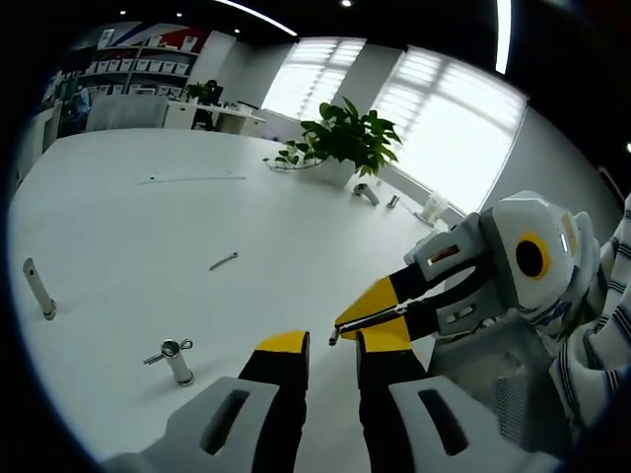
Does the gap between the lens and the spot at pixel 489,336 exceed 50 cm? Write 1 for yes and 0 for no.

0

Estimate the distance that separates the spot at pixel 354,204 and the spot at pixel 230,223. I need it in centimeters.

Best guess: 49.5 cm.

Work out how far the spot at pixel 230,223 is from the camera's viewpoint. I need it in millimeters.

Depth: 326 mm.

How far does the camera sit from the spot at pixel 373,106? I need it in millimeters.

Roughly 2259 mm.

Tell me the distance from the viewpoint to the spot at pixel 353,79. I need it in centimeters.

226.9 cm or so.

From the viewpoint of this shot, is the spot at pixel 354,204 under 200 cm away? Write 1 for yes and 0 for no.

1

